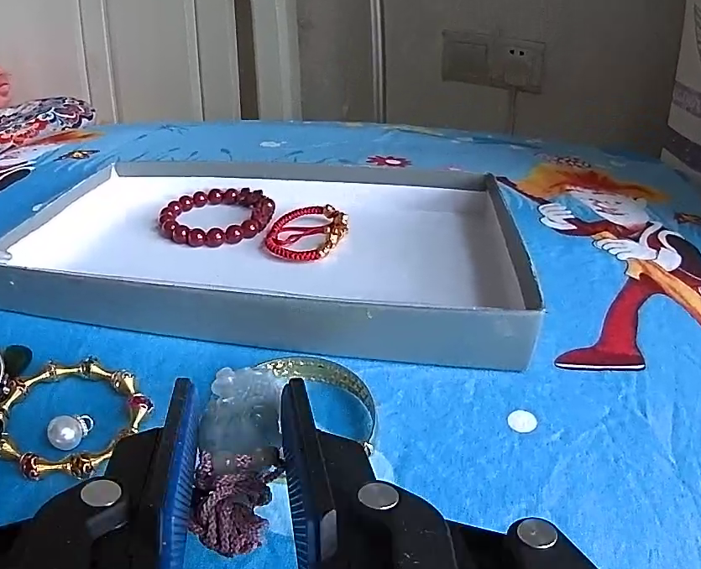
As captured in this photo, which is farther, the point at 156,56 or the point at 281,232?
the point at 156,56

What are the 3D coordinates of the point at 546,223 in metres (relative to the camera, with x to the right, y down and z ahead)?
(0.148, -0.043, 0.366)

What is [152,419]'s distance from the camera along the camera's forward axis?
0.625 feet

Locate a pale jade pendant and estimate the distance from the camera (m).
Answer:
(239,403), 0.122 m

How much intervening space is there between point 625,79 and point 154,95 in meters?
0.923

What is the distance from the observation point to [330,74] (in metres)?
0.903

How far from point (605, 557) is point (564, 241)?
0.240 m

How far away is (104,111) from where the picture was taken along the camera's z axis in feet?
3.417

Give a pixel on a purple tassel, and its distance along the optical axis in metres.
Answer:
(230, 509), 0.101 metres

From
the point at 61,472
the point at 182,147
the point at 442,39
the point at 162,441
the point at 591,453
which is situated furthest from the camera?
the point at 442,39

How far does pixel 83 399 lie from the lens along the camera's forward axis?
0.640 feet

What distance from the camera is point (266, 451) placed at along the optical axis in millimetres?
110

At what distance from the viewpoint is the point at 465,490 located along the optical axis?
170mm

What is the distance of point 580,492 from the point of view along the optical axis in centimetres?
16.7

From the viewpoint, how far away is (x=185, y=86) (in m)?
0.956

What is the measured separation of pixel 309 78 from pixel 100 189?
65.4 centimetres

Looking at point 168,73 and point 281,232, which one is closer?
point 281,232

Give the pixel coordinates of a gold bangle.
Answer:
(71, 416)

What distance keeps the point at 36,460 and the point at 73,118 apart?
2.664 feet

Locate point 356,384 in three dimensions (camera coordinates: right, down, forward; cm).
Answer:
(0.3, 4.0, 20.6)
